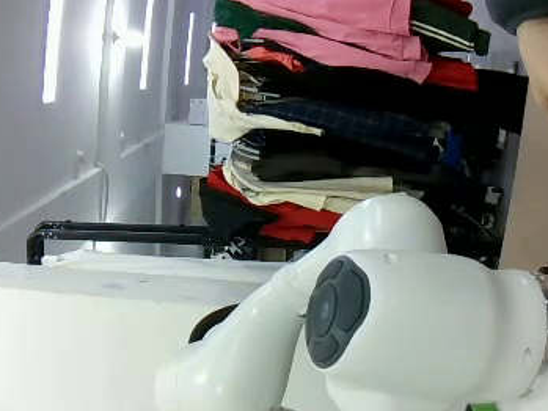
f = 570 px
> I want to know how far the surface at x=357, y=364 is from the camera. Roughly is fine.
About 0.3 meters
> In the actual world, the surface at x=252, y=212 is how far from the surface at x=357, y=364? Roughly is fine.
About 1.7 meters
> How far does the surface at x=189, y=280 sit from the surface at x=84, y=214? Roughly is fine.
About 1.8 meters
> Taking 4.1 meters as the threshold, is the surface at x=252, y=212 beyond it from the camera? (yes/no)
No
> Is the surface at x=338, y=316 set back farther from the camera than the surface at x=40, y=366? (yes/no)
No
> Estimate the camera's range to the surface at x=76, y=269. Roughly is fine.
About 2.1 meters
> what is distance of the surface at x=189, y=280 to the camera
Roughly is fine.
About 2.1 meters
